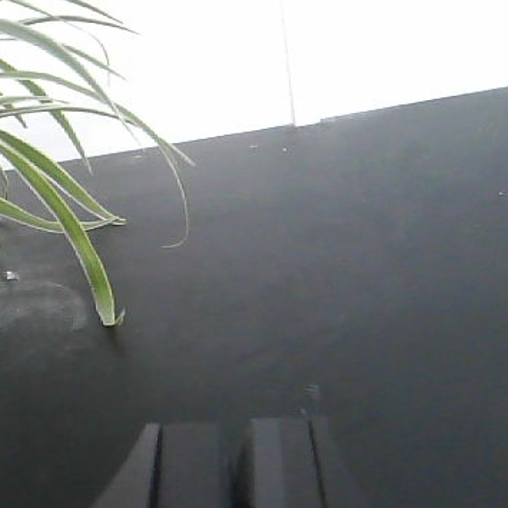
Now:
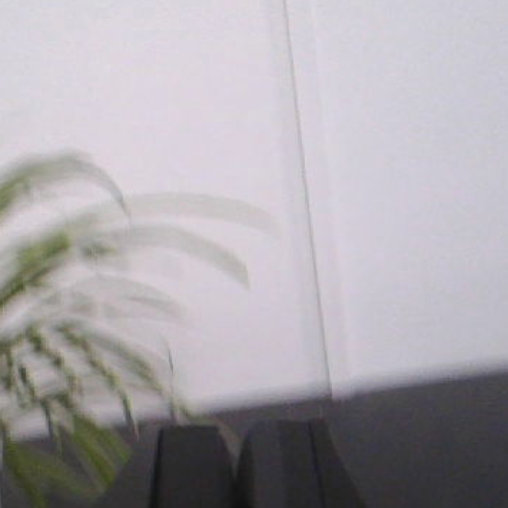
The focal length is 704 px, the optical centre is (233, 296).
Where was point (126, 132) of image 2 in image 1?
out of view
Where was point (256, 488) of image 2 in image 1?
on the gripper
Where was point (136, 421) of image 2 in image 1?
[87, 153]
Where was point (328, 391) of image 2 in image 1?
[291, 117]
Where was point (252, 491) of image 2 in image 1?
on the gripper
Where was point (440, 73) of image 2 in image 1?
out of view
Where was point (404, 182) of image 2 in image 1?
out of view
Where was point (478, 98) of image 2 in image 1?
out of view
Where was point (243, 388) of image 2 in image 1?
[201, 115]
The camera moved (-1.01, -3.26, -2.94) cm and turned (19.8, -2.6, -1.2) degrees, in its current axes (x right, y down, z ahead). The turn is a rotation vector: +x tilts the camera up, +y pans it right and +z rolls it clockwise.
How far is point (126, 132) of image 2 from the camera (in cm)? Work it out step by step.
Same point in image 1: out of view, so can't triangulate
Estimated depth ≈ 77.2 cm
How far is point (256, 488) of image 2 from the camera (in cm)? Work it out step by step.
Same point in image 1: it moves with the camera, so can't triangulate
Estimated depth ≈ 9.4 cm
